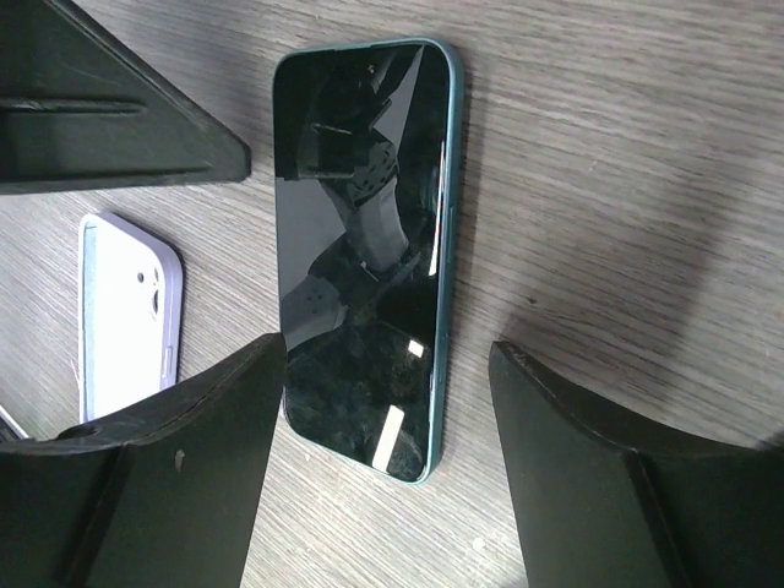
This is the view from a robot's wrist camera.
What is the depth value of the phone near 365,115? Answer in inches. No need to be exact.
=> Approximately 6 in
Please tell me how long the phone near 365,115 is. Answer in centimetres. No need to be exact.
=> Approximately 14 cm
